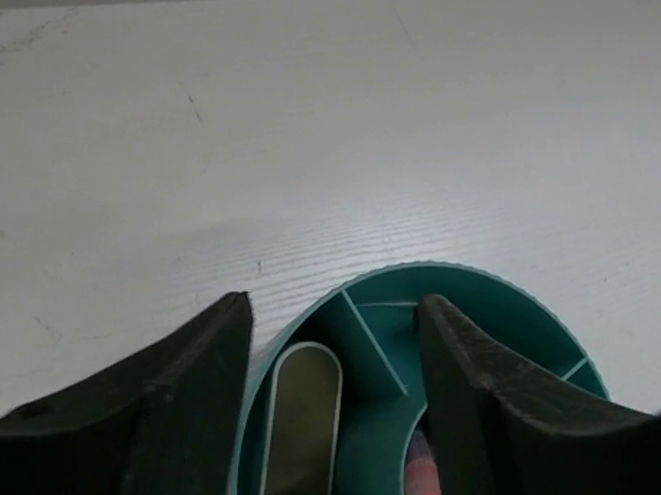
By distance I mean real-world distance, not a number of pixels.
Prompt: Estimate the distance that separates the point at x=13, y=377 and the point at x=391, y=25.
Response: Around 28.7 cm.

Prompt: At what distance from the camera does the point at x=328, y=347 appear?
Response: Around 21.1 cm.

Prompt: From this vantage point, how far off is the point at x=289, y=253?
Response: Around 29.5 cm.

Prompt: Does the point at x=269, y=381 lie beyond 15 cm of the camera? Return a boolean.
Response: True

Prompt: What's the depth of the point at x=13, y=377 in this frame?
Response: Around 24.3 cm.

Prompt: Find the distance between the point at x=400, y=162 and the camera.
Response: Around 33.1 cm.

